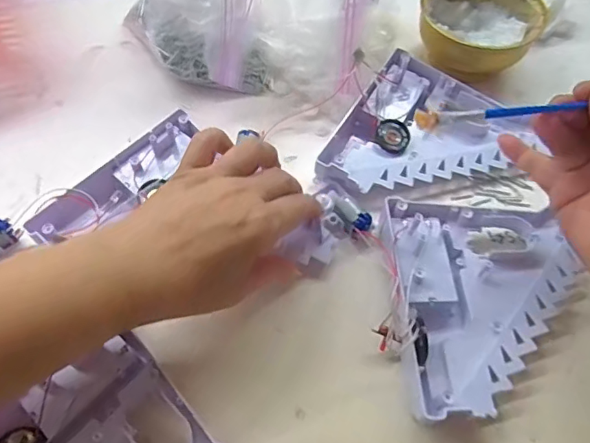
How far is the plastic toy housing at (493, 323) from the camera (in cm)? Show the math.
Opposite edges: (480, 209), (480, 418)
Physical size ≈ 12.9 cm
Apparent size = 418 − 209 = 209 px
Focal length ≈ 520 px
Distance = focal length × physical size / apparent size = 520 × 12.9 / 209 = 32.1 cm
